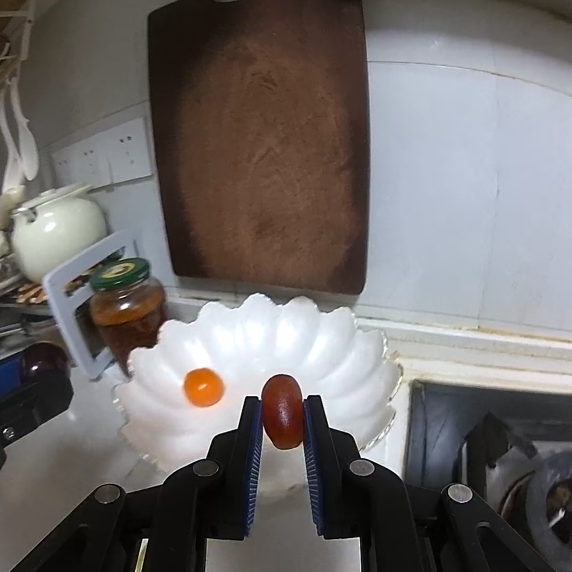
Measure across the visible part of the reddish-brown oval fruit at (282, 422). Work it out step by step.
Real size ≈ 2.9 cm
Endpoints: (280, 374), (284, 449)
Apparent size = √((284 − 280)² + (449 − 374)²) = 75 px
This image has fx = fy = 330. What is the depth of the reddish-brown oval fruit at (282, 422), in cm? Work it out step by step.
Depth = focal length × real size ÷ apparent size = 330 × 2.9 ÷ 75 = 12.8 cm
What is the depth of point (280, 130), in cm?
30.4
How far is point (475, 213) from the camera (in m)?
0.304
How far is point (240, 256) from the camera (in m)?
0.400
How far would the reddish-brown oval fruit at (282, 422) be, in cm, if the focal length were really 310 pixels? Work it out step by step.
Depth = focal length × real size ÷ apparent size = 310 × 2.9 ÷ 75 = 12.0 cm
